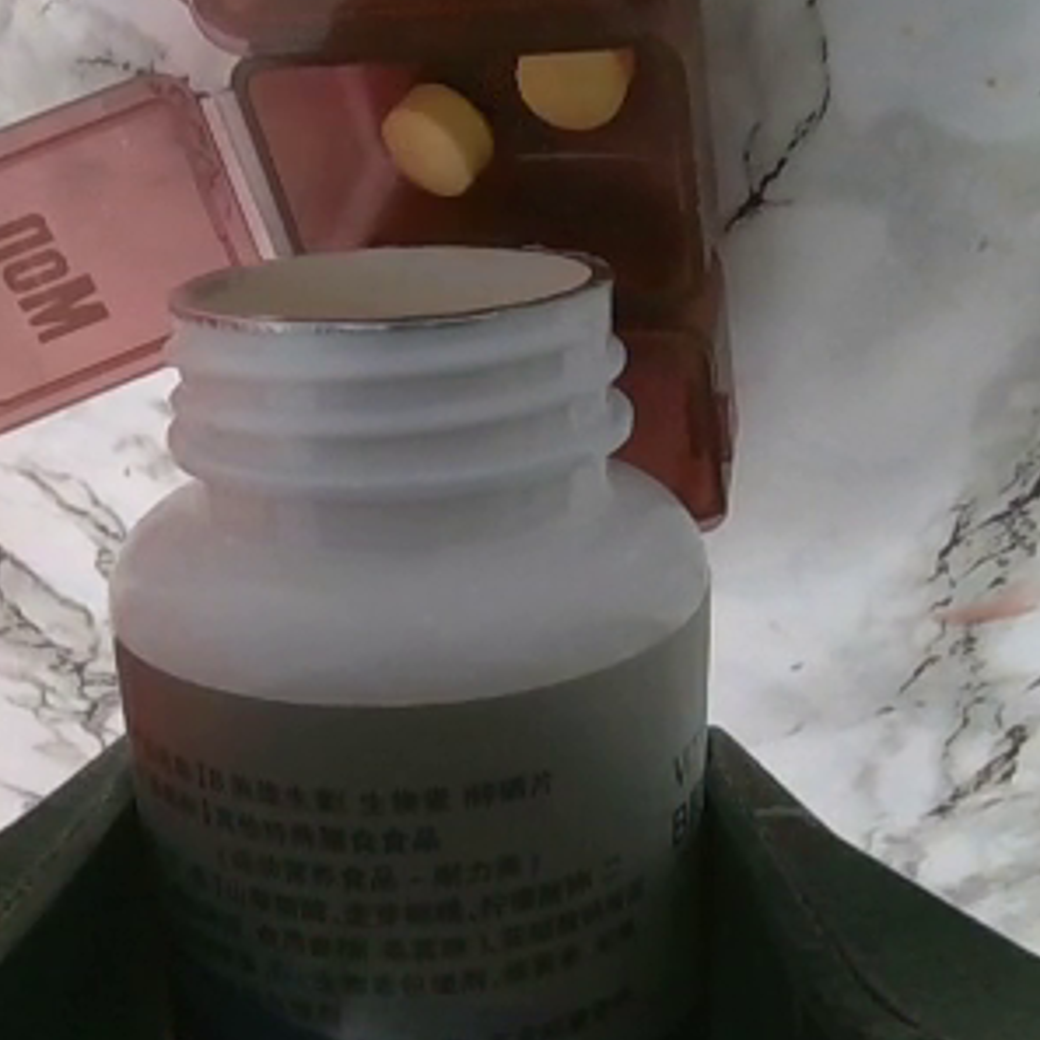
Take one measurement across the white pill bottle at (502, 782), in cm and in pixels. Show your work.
Real size ≈ 4.5 cm
Edge pixels: (138, 782), (702, 782)
Size in the image = 702 − 138 = 564 px
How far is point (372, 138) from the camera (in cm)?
11.4
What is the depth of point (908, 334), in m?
0.146
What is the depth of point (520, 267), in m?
0.106
